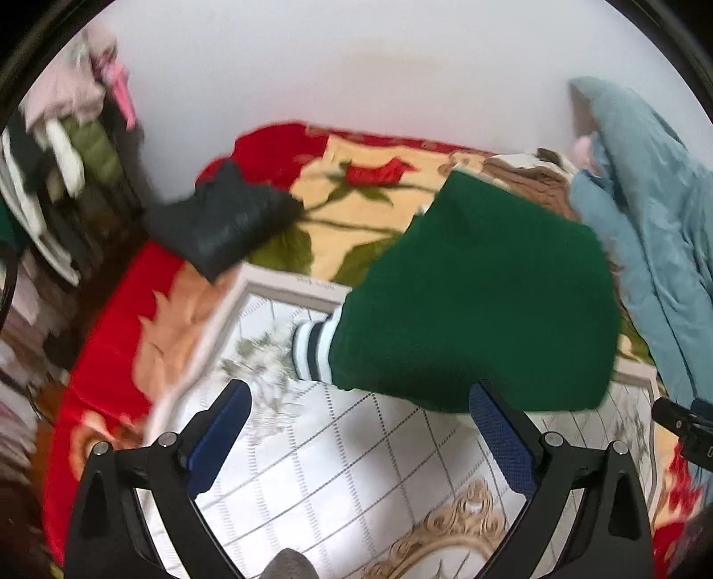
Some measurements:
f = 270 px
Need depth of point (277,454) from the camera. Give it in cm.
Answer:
About 28.4 cm
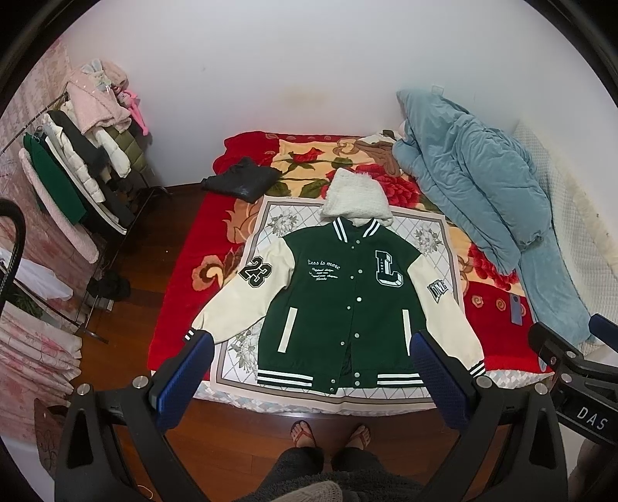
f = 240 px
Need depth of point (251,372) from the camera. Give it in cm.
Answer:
About 63.0 cm
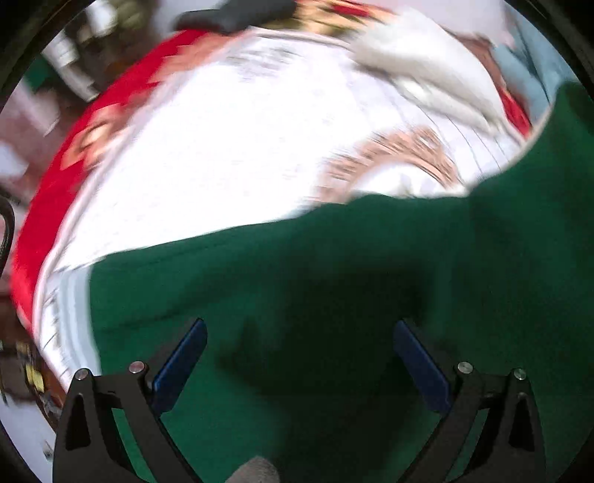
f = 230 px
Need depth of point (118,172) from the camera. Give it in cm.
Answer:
About 24.6 cm
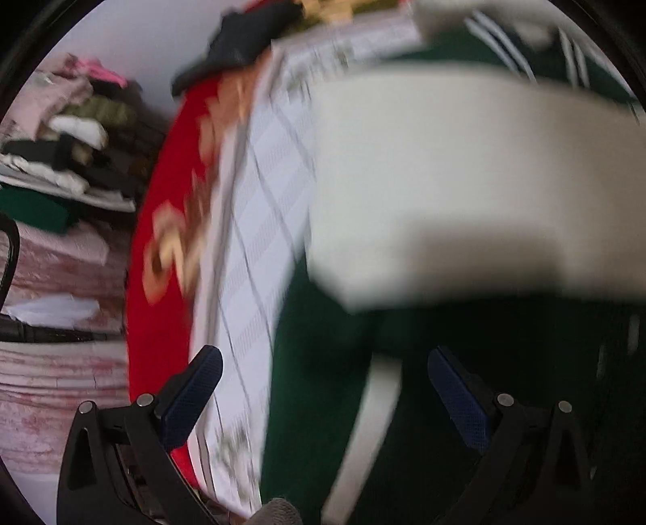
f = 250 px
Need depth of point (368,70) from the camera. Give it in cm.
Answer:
About 21.9 cm
